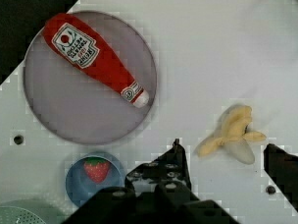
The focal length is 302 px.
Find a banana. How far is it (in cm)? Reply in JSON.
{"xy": [231, 136], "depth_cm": 58.2}
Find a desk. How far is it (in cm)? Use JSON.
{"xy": [229, 51], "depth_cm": 59.7}
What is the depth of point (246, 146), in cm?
59.2
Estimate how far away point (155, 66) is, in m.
0.595
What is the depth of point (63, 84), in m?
0.588
